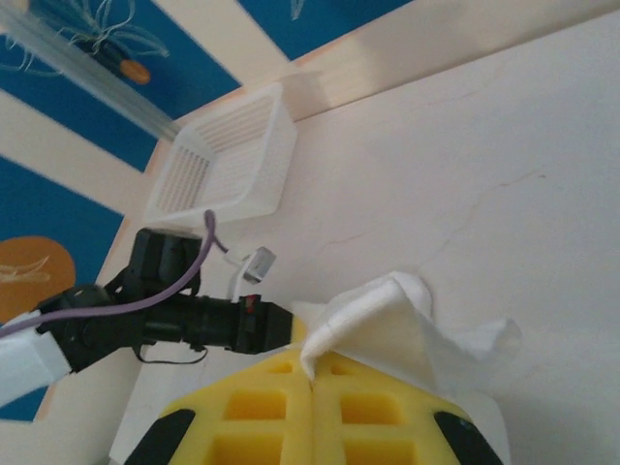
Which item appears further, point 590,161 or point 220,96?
point 220,96

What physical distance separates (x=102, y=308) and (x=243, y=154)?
0.57m

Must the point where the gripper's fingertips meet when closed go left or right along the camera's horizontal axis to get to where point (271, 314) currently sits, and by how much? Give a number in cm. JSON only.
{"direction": "left", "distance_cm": 4.4}

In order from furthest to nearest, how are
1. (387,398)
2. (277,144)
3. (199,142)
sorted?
(199,142), (277,144), (387,398)

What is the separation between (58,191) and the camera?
2.371 ft

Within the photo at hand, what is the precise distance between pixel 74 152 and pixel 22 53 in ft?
0.63

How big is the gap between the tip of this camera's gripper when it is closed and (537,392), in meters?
0.35

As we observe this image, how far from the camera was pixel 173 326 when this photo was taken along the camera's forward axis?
0.40 m

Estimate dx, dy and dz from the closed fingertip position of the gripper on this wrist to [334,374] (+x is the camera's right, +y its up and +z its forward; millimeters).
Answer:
(4, 4, -15)

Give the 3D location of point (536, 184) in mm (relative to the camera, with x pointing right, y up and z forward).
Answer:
(260, 55, 430)

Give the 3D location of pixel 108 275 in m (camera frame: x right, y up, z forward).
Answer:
(-0.410, -0.088, 0.776)

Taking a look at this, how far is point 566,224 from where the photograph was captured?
393 millimetres

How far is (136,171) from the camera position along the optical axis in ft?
2.78

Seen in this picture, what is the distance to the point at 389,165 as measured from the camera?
22.87 inches

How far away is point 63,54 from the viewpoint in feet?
2.40

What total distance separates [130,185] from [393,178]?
1.916 feet

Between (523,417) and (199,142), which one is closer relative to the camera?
(523,417)

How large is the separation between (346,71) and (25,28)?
0.59 meters

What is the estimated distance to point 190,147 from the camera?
0.90 metres

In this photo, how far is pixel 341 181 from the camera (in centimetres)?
63.2

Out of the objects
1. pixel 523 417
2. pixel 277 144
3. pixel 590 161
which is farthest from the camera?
pixel 277 144

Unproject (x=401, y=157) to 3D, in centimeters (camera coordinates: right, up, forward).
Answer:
(14.0, 11.3, 57.2)

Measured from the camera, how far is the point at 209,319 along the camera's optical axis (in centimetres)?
42.2

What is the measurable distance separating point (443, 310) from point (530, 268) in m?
0.10

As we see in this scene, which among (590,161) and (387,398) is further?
(590,161)

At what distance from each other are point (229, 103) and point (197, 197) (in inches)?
9.31

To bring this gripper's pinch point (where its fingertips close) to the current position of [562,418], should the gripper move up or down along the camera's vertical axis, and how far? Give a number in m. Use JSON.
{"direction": "down", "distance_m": 0.128}
